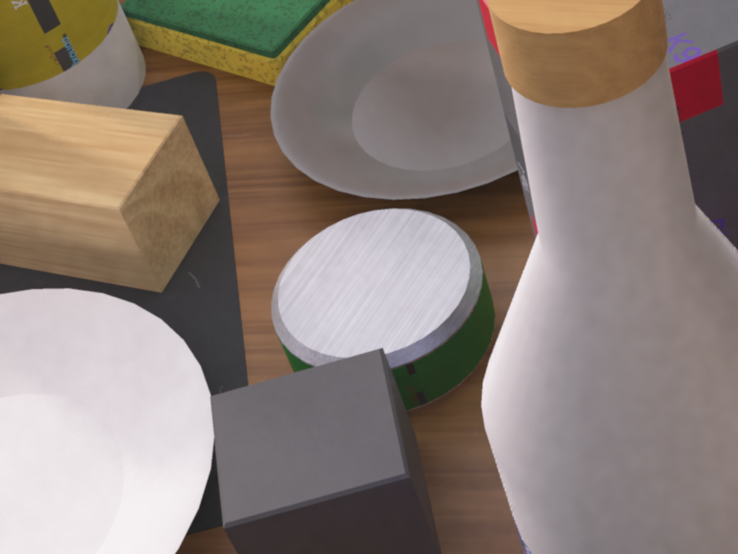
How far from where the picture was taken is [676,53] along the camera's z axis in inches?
16.37

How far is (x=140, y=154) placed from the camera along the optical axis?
664mm

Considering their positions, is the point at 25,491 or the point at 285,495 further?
the point at 25,491

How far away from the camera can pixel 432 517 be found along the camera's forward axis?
561mm

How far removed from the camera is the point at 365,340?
58.8 centimetres

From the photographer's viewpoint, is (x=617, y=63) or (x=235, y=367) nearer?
(x=617, y=63)

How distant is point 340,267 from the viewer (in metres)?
0.617

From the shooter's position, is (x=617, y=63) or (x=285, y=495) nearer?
(x=617, y=63)

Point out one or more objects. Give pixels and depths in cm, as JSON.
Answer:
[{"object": "can", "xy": [388, 300], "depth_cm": 59.8}, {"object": "block", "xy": [99, 191], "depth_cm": 65.4}]

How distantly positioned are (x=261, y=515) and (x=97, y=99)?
0.308 m

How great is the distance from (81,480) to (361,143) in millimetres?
202

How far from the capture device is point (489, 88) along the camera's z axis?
714 millimetres

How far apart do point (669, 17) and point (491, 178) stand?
228 millimetres

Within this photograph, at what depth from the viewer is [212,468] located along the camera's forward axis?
609mm

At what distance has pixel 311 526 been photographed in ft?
1.725

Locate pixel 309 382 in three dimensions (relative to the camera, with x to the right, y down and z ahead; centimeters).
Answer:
(-2.1, 3.7, 55.2)

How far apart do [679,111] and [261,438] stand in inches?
7.72

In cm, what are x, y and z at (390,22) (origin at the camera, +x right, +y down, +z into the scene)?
(1.0, -12.2, 75.1)
